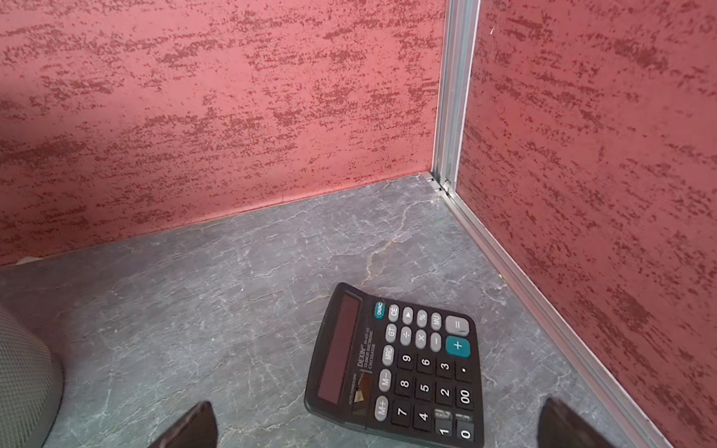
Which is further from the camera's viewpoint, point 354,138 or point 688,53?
point 354,138

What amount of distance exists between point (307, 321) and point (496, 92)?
35.3 centimetres

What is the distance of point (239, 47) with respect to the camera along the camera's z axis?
0.401 metres

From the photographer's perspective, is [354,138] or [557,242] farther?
[354,138]

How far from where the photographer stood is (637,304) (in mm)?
290

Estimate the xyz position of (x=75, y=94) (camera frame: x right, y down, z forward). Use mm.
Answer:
(-314, -135, 384)

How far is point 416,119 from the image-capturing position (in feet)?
1.719

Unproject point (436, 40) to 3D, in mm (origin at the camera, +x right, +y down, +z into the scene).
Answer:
(110, -239, 463)

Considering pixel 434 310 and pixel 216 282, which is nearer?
pixel 434 310

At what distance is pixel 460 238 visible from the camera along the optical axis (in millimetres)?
425

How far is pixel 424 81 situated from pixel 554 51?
0.644 feet

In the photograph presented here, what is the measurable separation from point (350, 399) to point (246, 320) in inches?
6.02

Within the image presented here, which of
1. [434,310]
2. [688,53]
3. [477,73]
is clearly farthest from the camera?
[477,73]

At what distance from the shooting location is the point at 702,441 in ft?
0.843

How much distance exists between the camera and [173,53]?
386mm

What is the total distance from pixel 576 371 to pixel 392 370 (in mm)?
170

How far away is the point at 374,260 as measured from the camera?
0.408m

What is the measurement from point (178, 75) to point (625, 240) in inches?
19.59

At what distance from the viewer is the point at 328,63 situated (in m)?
0.440

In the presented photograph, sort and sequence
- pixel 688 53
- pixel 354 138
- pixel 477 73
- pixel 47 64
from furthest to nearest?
pixel 354 138 → pixel 477 73 → pixel 47 64 → pixel 688 53

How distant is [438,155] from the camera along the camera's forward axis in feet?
1.827

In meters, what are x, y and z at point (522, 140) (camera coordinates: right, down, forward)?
(0.199, -0.094, 0.393)

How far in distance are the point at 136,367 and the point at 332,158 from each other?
34.6 cm
